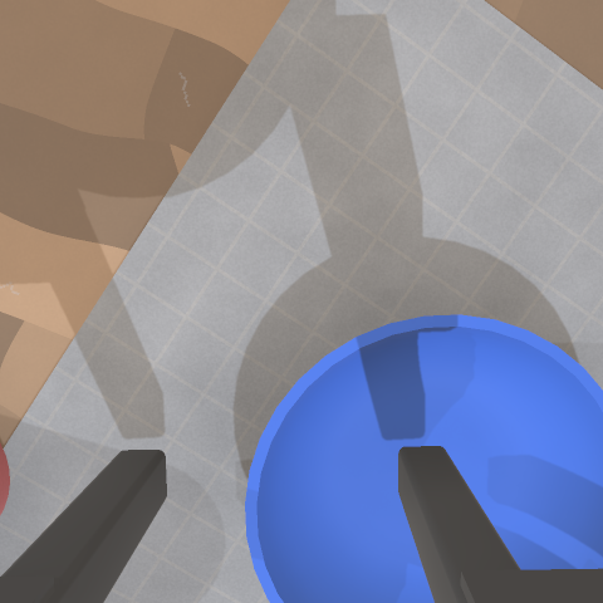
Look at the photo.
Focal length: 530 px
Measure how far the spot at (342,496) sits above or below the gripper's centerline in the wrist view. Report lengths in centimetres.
Down by 1.3 cm.

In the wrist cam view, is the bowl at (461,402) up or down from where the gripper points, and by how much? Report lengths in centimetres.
Up by 1.5 cm.

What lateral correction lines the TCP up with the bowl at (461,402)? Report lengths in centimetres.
Right by 5.1 cm.

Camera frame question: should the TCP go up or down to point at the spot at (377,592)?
Down.

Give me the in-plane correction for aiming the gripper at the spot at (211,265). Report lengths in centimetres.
Left by 2.1 cm and up by 5.5 cm.

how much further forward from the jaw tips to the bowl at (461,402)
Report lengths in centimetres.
1.3 cm.

